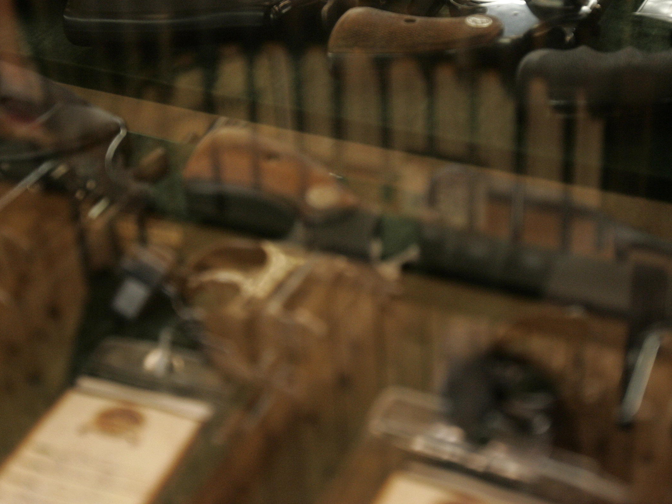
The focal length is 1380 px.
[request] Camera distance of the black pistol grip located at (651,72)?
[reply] 65.0 cm
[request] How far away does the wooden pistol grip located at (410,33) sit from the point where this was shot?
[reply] 69.1 cm
